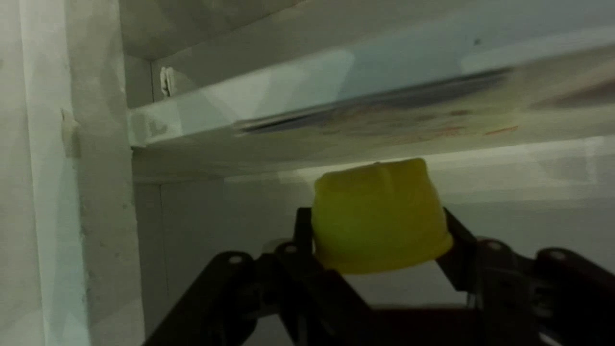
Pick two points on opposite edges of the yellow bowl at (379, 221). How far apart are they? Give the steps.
True size ≈ 5.0 cm
Edge pixels: (313, 231), (441, 205)
Size in the image = √((441 − 313)² + (231 − 205)²) = 131 px
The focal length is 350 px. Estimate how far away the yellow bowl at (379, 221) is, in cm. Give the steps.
Distance = focal length × true size ÷ size in the image = 350 × 5.0 ÷ 131 = 13.4 cm
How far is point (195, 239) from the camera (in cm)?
74.0
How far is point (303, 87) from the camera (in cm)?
13.1
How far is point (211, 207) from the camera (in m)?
0.709
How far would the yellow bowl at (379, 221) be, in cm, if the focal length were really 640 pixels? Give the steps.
Distance = focal length × true size ÷ size in the image = 640 × 5.0 ÷ 131 = 24.4 cm
